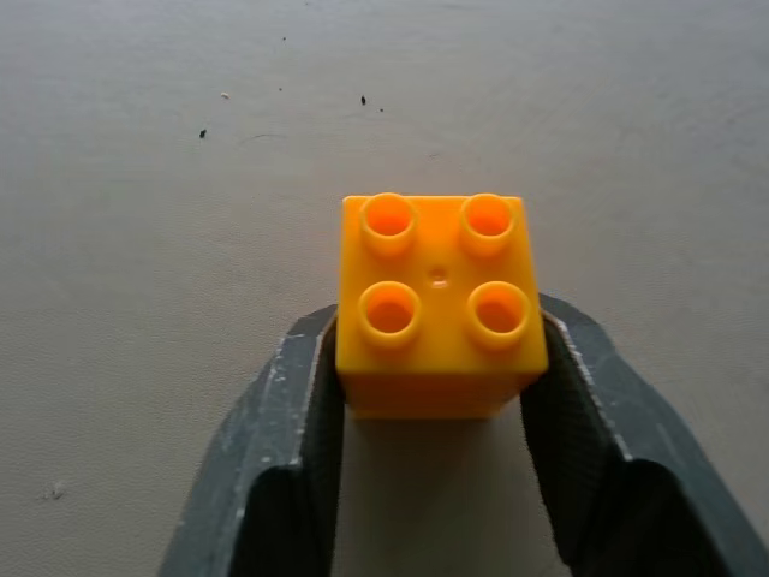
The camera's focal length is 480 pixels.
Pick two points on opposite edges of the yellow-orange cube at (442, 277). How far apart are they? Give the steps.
True span: about 4.4 cm
Endpoints: (442, 196), (442, 417)
Span in the image = 417 - 196 = 221 px
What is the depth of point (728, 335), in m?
0.111
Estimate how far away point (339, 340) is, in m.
0.077
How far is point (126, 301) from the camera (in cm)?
11.3
